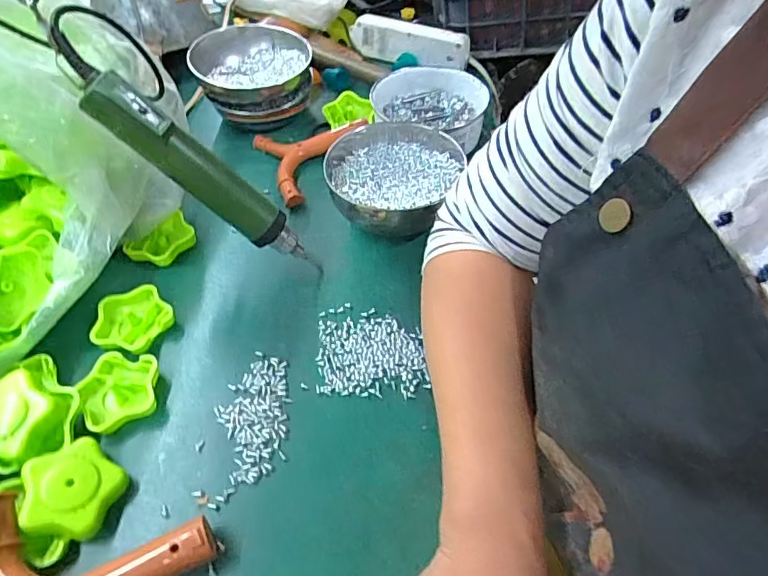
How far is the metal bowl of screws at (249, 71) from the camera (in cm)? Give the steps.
Edges: (186, 64), (311, 64)
True size ~ 16.2 cm
Size in the image = 311 - 186 = 125 px
Focal length ~ 500 px
Distance from the camera = focal length * true size / size in the image = 500 * 16.2 / 125 = 64.8 cm
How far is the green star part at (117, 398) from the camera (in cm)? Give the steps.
Edges: (75, 386), (156, 385)
True size ~ 6.9 cm
Size in the image = sqrt((156 - 75)**2 + (386 - 385)**2) = 81 px
Distance from the camera = focal length * true size / size in the image = 500 * 6.9 / 81 = 42.6 cm
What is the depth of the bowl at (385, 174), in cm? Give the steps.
Edges: (323, 165), (466, 165)
True size ~ 16.0 cm
Size in the image = 466 - 323 = 143 px
Distance from the camera = focal length * true size / size in the image = 500 * 16.0 / 143 = 55.9 cm
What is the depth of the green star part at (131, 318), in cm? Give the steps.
Edges: (93, 323), (174, 323)
True size ~ 7.5 cm
Size in the image = 174 - 93 = 81 px
Distance from the camera = focal length * true size / size in the image = 500 * 7.5 / 81 = 46.3 cm
